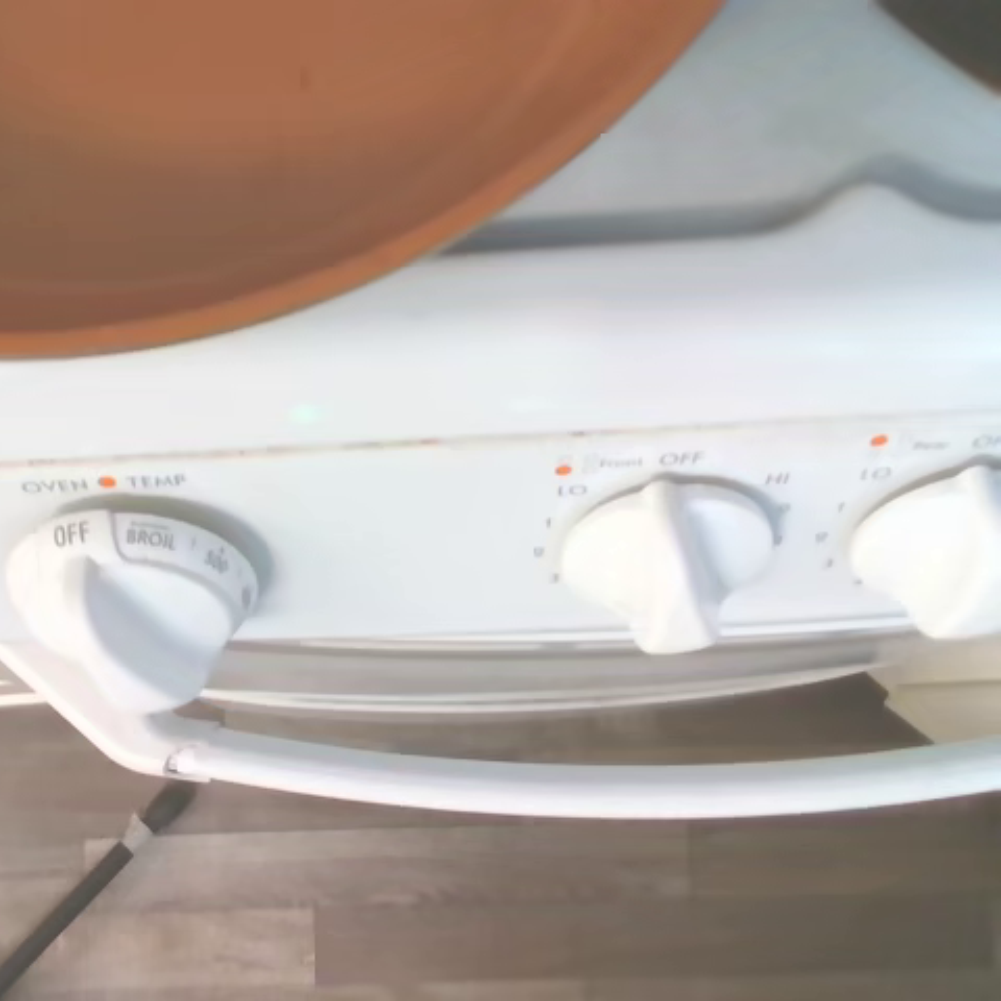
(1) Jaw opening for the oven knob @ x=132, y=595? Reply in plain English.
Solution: My estimate is 0.055m.
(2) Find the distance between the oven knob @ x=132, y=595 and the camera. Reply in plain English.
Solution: Close to 0.292m.
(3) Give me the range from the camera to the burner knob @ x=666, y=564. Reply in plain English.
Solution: About 0.284m.
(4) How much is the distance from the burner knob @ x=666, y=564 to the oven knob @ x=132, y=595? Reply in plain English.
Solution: 0.123m or so.
